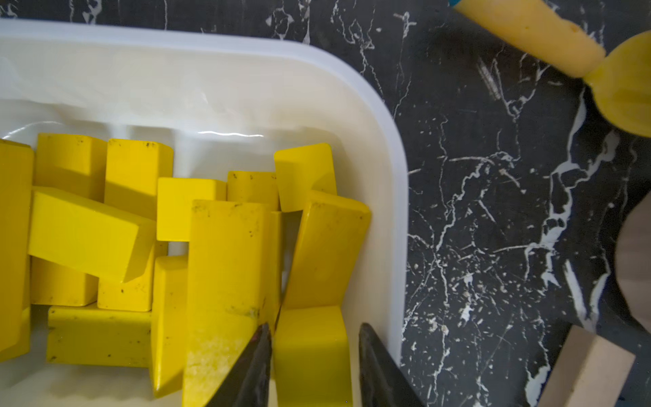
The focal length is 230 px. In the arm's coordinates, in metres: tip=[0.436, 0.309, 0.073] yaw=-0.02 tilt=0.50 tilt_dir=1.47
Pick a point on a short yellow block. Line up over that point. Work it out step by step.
Short yellow block: pixel (311, 355)
Spot straight below the gripper: (317, 336)
Offset right in the picture ≈ -0.002 m
Offset up in the picture ≈ -0.004 m
Picture right, in the arm's axes = (cos(yaw), sin(yaw)) = (cos(-0.02), sin(-0.02)) = (1.000, -0.020)
Picture up, in the arm's axes = (-sin(yaw), cos(yaw)) = (0.020, 1.000)
Move = offset right × picture right + offset up × picture up = -0.002 × (1.000, -0.020) + (-0.004) × (0.020, 1.000) = (-0.002, -0.004) m
New position = tip + move = (0.436, 0.309) + (-0.002, -0.004) = (0.434, 0.305) m
Distance to move = √((-0.002)² + (-0.004)²) = 0.004 m
Lined up before moving (within 0.02 m)? 0.004 < 0.02, so yes
